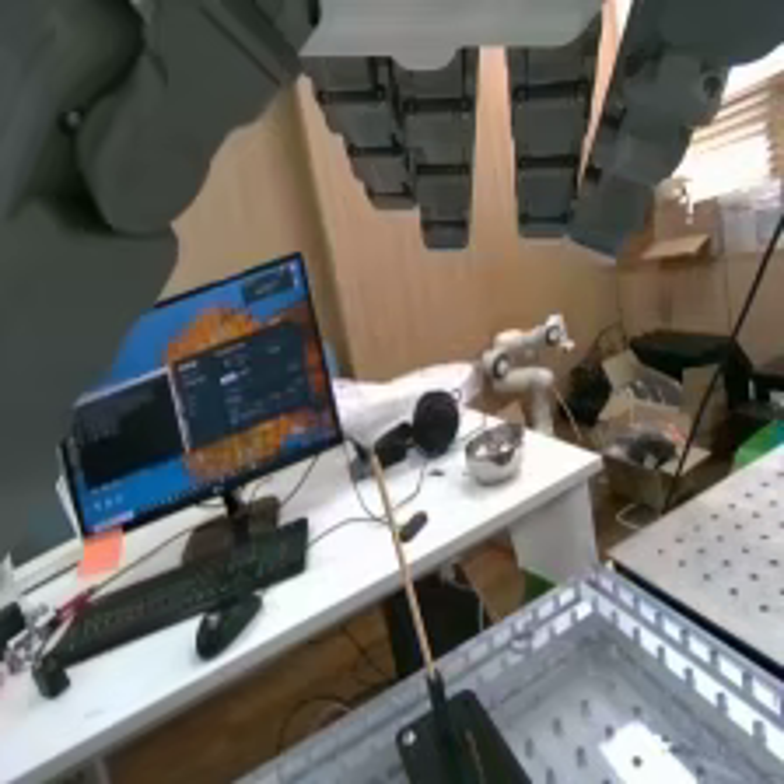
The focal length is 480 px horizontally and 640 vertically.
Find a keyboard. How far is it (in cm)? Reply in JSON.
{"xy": [138, 610], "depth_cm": 83.1}
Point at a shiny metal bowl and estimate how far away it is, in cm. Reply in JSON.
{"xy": [495, 456], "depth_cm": 86.9}
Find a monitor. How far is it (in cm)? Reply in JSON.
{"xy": [218, 386], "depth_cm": 100.7}
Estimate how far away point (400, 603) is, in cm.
110.4
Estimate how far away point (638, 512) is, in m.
2.125
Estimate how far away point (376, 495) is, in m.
0.995
